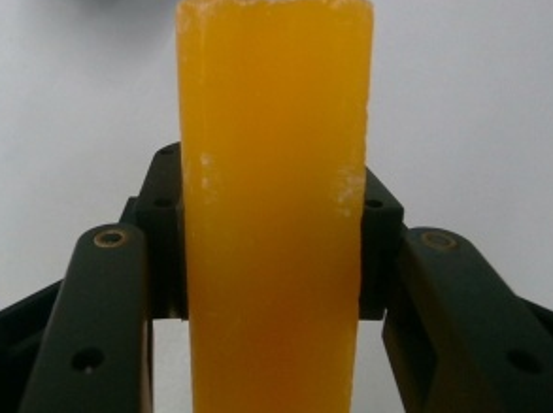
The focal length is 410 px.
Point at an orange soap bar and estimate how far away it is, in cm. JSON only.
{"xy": [272, 53], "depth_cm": 7.0}
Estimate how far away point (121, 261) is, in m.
0.071
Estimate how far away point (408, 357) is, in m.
0.073
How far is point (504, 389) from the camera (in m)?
0.047
